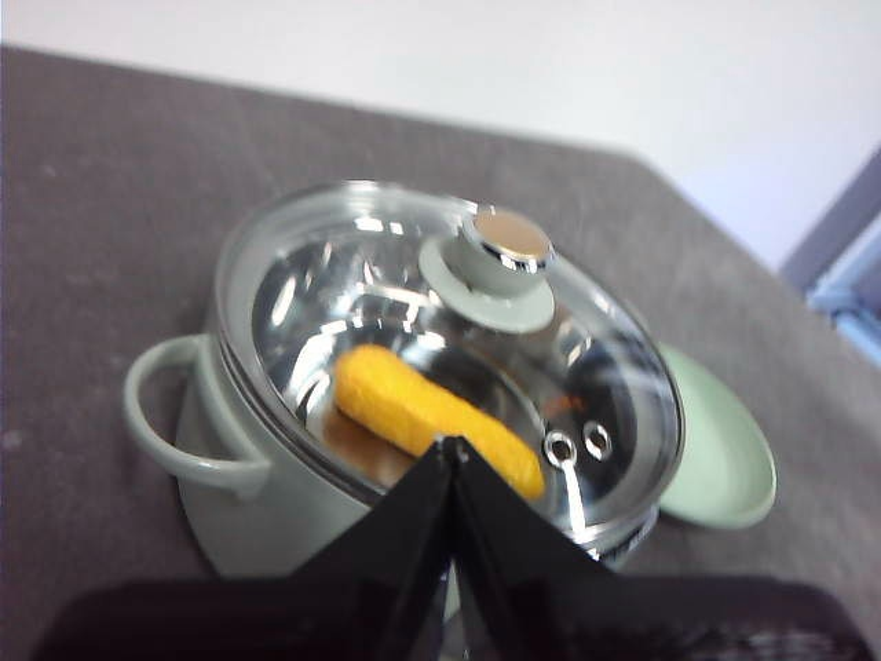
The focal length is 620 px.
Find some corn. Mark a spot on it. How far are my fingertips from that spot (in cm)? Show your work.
Where the fingertips would meet: at (450, 457), depth ≈ 13.3 cm
Corn: at (426, 417), depth ≈ 33.9 cm
Forward = object depth - fingertip depth = 33.9 - 13.3 = 20.6 cm
Right of the fingertips ≈ -1.3 cm
Down from the fingertips ≈ 2.0 cm
Distance = √(forward² + right² + down²) = √(20.6² + (-1.3)² + 2.0²) = 20.7 cm
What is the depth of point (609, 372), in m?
0.37
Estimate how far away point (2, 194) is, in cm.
45.3
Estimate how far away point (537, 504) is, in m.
0.32
